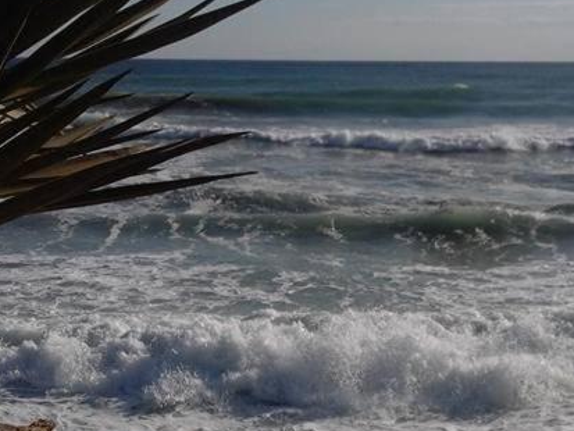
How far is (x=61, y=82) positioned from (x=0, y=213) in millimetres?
492

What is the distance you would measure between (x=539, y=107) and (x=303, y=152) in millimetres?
15196

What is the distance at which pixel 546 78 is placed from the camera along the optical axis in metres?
61.0

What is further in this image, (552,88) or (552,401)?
(552,88)

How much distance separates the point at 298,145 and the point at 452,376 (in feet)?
65.6

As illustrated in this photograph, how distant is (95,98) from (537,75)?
6501 centimetres

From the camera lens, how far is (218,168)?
2427 cm

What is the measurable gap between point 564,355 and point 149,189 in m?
9.25

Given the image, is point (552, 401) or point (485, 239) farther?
point (485, 239)

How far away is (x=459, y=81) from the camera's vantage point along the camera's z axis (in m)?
62.9

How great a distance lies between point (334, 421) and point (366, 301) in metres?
4.00

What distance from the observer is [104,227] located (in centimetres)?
1788

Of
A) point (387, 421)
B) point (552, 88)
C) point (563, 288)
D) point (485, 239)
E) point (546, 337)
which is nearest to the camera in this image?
point (387, 421)

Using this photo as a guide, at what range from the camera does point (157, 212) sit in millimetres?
19294

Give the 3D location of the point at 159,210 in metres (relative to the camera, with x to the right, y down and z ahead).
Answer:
(-2.01, -0.07, 19.42)

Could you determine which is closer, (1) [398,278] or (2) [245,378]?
(2) [245,378]

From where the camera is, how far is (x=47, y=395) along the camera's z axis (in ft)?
34.6

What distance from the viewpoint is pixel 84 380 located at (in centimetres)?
1080

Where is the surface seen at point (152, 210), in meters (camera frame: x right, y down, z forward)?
(-2.12, -0.07, 19.44)

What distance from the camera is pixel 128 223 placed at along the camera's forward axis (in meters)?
18.3

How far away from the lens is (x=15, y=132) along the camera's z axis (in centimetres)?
265

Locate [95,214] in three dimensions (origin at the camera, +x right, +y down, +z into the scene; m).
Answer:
(-2.91, 0.00, 18.82)

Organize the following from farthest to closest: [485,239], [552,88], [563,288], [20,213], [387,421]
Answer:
[552,88], [485,239], [563,288], [387,421], [20,213]
